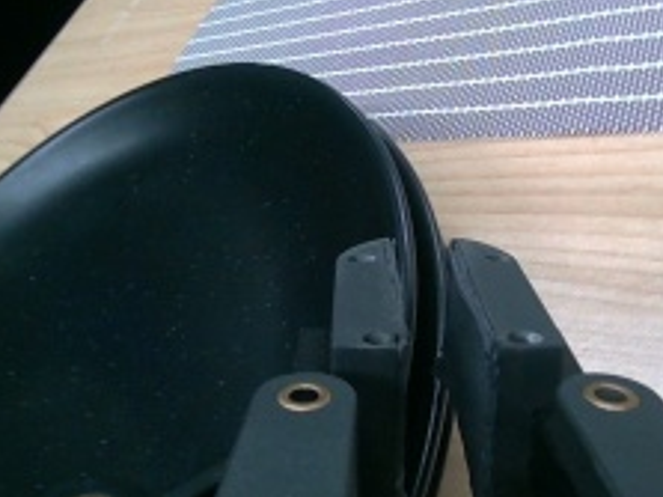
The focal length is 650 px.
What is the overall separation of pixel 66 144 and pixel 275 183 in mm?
91

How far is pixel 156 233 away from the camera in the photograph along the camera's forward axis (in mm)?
218

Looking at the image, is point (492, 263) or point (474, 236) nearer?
point (492, 263)

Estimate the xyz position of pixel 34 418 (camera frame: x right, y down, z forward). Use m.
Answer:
(-0.095, 0.055, 0.212)

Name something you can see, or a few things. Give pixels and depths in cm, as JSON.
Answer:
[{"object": "dish", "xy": [126, 230], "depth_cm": 22.5}]

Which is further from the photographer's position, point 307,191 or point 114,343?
point 114,343

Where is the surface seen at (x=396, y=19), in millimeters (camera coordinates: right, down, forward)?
(27, -92, 260)

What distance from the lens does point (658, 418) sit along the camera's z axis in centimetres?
6.4

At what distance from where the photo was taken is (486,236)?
0.179 metres

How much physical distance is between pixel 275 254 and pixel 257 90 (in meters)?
0.050

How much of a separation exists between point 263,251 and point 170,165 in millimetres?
55

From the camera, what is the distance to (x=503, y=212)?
0.180m

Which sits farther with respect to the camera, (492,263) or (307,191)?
(307,191)

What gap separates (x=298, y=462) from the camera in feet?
0.198

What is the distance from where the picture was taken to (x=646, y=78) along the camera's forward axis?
7.09 inches

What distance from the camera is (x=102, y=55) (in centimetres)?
40.2

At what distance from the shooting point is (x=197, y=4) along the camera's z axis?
1.224ft

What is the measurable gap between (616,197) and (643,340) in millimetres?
41
